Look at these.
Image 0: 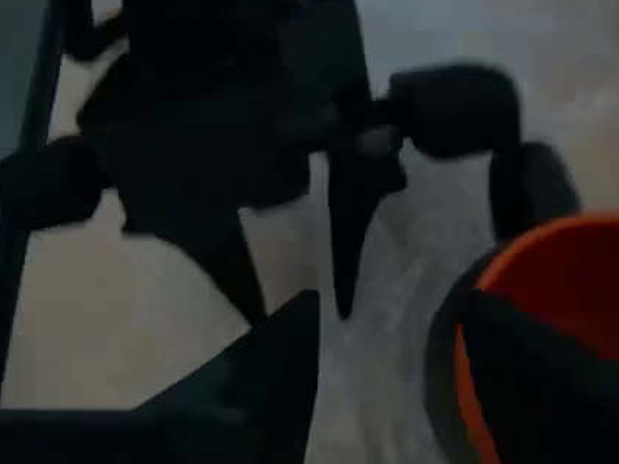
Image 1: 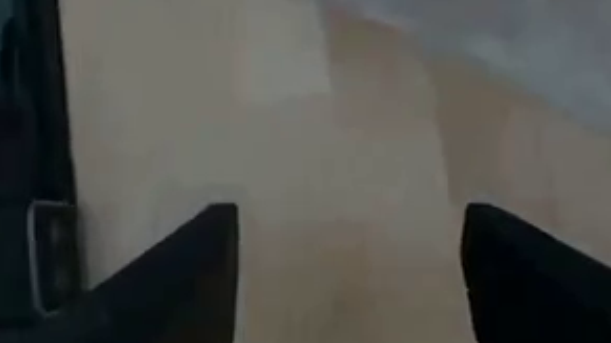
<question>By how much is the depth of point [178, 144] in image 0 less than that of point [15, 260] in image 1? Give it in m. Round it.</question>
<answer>0.14 m</answer>
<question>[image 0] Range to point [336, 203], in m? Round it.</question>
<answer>0.18 m</answer>
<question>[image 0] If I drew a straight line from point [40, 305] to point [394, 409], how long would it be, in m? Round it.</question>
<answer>0.20 m</answer>
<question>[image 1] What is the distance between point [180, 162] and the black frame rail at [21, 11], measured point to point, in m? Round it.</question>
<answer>0.10 m</answer>
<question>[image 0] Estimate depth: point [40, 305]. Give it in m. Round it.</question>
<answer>0.28 m</answer>
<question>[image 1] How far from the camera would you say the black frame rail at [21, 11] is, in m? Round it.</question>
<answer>0.30 m</answer>
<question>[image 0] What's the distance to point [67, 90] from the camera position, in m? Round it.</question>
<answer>0.32 m</answer>
